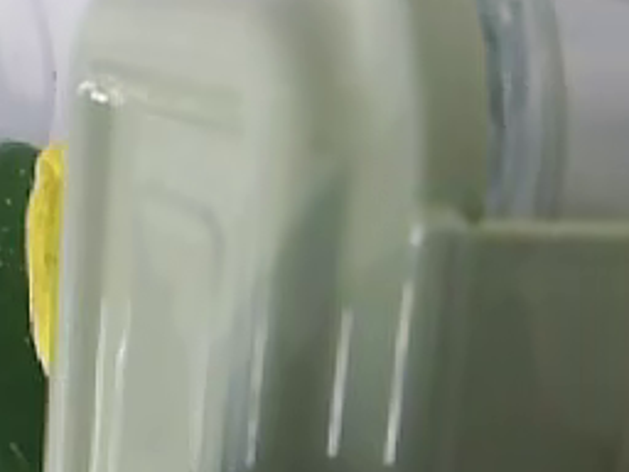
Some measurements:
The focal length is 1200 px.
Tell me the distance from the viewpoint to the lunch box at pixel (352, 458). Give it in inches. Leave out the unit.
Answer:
4.3
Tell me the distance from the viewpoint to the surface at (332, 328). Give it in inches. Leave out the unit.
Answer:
4.3
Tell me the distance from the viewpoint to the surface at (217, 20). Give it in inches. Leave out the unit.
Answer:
5.0
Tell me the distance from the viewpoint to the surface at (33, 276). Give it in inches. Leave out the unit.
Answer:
10.8
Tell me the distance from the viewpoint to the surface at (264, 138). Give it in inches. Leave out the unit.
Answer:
4.6
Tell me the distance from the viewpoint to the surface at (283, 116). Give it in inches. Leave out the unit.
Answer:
4.4
